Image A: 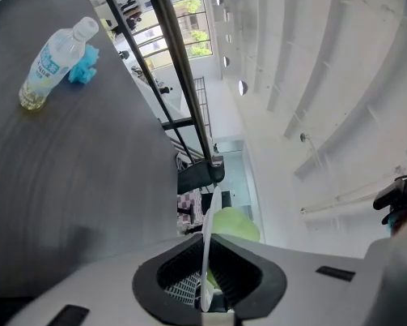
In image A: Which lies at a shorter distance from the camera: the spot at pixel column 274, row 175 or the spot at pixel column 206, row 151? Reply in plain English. The spot at pixel column 206, row 151 sits closer.
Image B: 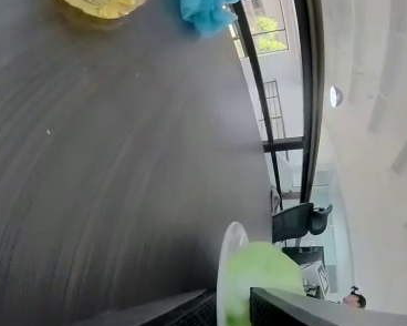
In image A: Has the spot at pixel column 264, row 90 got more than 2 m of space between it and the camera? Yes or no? yes
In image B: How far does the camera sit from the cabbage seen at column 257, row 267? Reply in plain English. 0.10 m, roughly.
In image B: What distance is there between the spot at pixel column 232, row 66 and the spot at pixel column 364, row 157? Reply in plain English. About 4.37 m apart.
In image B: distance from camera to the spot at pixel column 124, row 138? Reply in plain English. About 0.09 m from the camera.
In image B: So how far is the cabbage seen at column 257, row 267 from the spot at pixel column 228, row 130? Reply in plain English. 0.21 m
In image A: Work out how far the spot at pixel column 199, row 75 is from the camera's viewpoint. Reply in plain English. 5.27 m from the camera.
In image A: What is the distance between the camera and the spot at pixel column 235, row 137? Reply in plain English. About 4.60 m from the camera.
